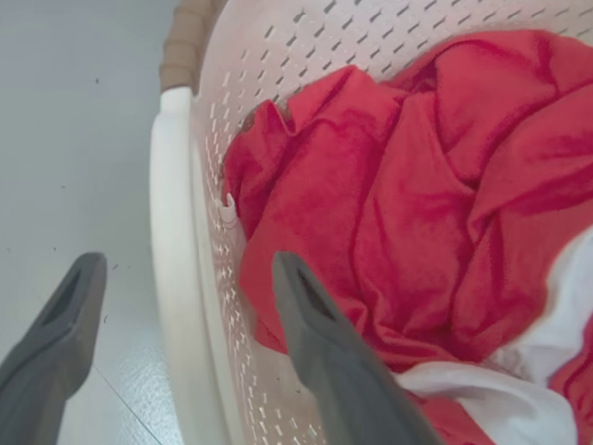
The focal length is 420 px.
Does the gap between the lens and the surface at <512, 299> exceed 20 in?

nope

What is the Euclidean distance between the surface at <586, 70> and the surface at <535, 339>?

about 4.7 in

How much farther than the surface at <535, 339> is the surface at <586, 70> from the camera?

about 1.1 in

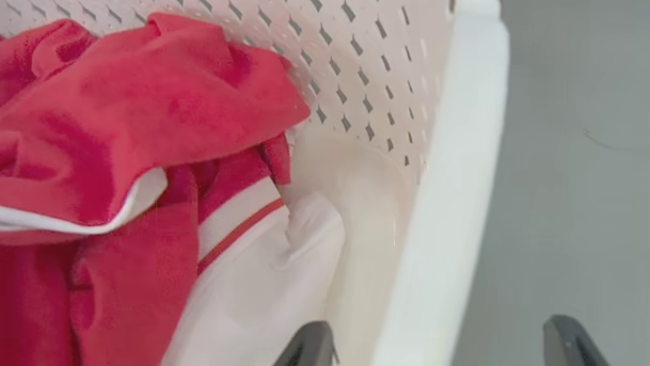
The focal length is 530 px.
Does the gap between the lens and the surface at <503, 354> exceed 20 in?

nope

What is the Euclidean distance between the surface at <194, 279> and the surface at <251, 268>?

about 0.8 in

